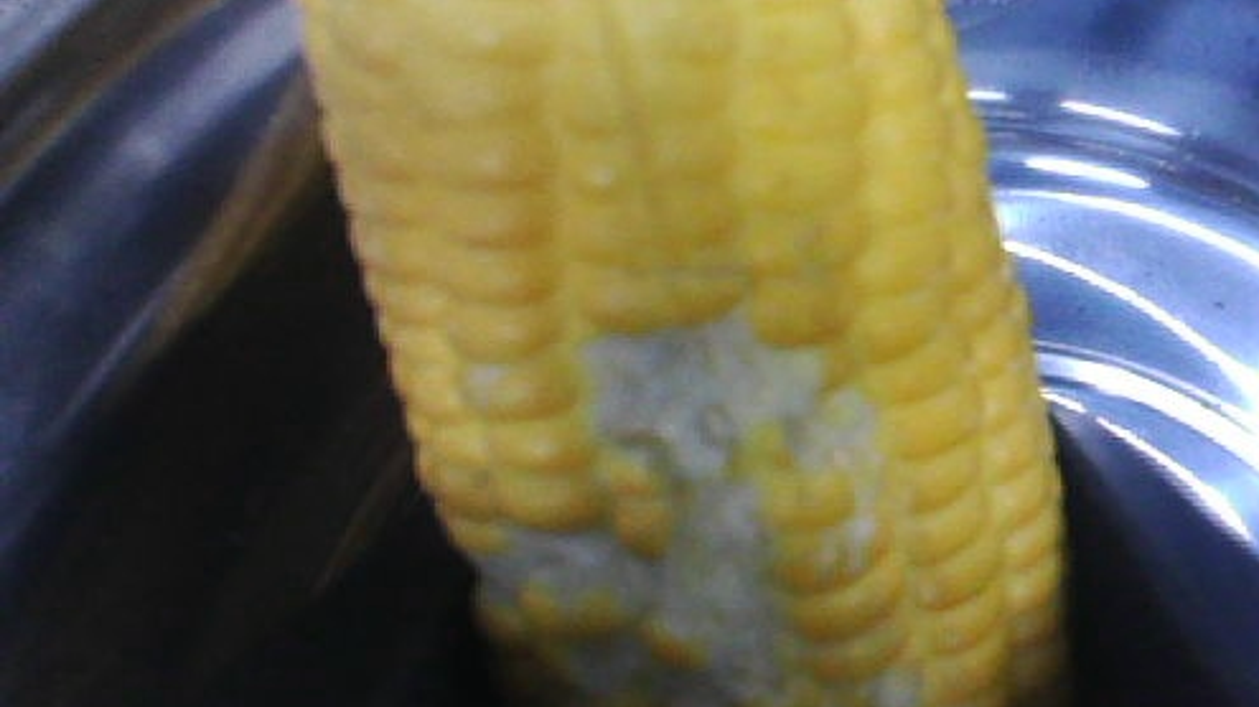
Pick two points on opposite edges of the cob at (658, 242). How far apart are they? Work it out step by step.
Physical size ≈ 4.2 cm
Edge pixels: (378, 314), (982, 159)
Apparent size = √((982 − 378)² + (314 − 159)²) = 624 px
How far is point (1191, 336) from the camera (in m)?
0.180
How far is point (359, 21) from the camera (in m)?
0.075
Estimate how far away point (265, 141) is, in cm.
11.5
